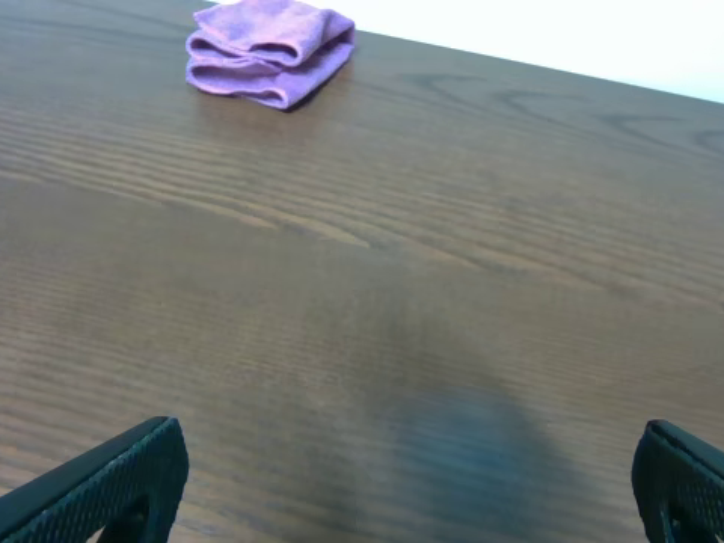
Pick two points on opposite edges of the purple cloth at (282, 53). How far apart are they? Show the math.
Physical span ~ 12.8 cm
Endpoints: (193, 33), (338, 66)
Span in pixels = sqrt((338 - 193)**2 + (66 - 33)**2) = 149 px
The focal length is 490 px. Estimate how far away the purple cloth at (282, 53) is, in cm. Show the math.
Distance = focal length * physical span / span in pixels = 490 * 12.8 / 149 = 42.1 cm
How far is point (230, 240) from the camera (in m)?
0.309
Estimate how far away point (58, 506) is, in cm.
6.2
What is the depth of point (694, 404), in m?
0.273
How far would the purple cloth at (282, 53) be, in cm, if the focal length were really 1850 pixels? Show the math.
Distance = focal length * physical span / span in pixels = 1850 * 12.8 / 149 = 158.9 cm
